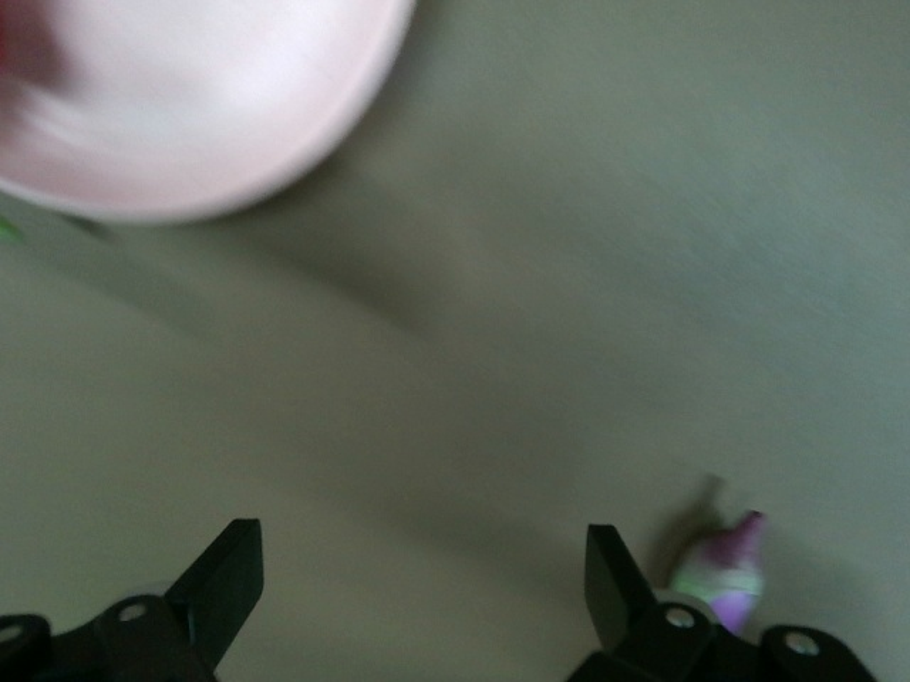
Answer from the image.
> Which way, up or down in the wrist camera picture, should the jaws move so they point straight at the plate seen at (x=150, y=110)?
Up.
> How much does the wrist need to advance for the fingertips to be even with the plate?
About 3.7 cm.
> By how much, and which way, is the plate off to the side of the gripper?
Left by 9.7 cm.
